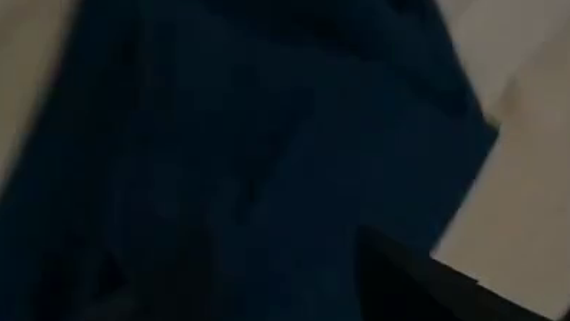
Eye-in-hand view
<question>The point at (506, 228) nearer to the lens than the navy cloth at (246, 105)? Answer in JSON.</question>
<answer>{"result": false}</answer>
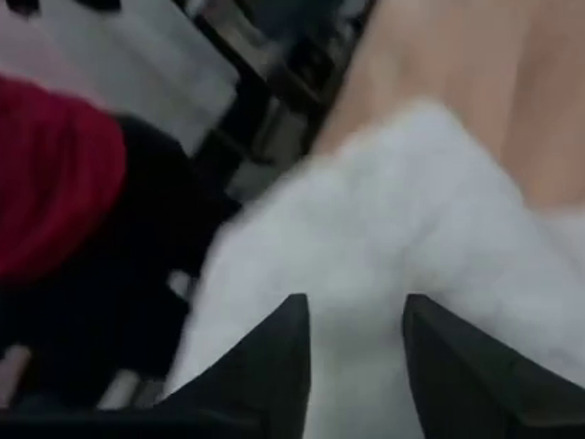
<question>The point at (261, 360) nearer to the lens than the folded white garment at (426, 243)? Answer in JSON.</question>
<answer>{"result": true}</answer>
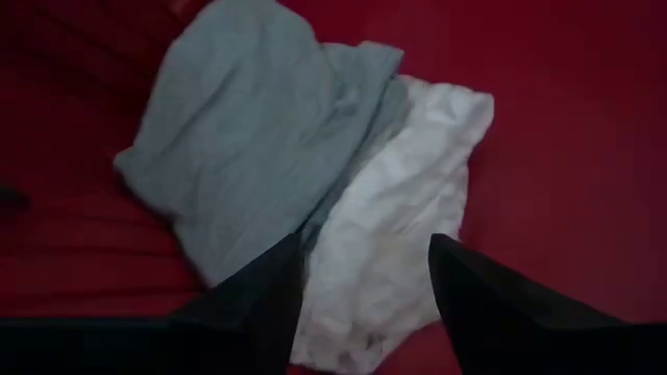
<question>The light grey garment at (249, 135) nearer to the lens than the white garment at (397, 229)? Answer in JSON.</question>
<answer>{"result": false}</answer>
